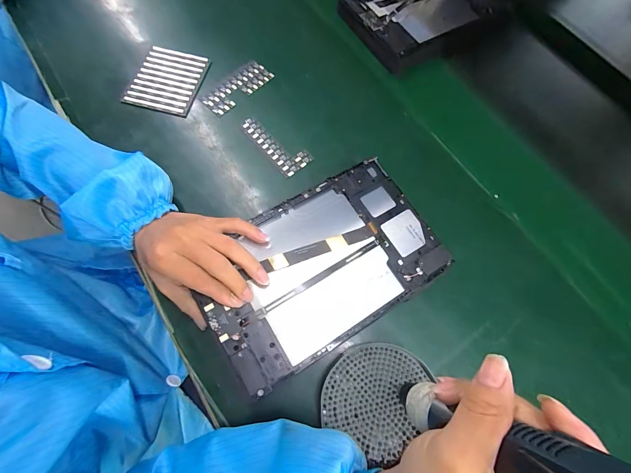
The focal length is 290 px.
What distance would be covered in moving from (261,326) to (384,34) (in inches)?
16.58

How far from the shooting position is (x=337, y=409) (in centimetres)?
27.8

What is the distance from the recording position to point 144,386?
350mm

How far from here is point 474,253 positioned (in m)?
0.341

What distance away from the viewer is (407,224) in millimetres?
320

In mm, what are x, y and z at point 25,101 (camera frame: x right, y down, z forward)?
(-292, -136, 296)

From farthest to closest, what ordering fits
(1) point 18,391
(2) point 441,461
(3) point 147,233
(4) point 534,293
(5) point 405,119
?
(5) point 405,119
(4) point 534,293
(3) point 147,233
(1) point 18,391
(2) point 441,461

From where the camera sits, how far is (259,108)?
391mm

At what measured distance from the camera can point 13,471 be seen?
18.2cm

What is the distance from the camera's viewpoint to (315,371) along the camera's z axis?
28.9 cm

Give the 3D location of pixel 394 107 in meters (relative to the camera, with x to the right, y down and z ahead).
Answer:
(0.107, -0.175, 0.400)

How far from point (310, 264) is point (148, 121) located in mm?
286

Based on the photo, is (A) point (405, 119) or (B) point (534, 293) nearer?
(B) point (534, 293)

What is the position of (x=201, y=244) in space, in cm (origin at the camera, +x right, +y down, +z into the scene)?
(-10.2, 0.7, 26.3)

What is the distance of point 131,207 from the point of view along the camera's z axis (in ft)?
0.924

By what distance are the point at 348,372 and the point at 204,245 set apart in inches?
7.25

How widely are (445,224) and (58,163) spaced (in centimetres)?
41.3

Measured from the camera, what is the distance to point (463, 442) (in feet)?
0.483

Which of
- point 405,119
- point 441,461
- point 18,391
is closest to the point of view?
point 441,461

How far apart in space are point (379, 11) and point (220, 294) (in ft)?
1.529

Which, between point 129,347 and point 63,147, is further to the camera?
point 129,347

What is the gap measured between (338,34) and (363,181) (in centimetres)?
28.9

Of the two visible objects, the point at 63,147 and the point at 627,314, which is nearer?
the point at 63,147
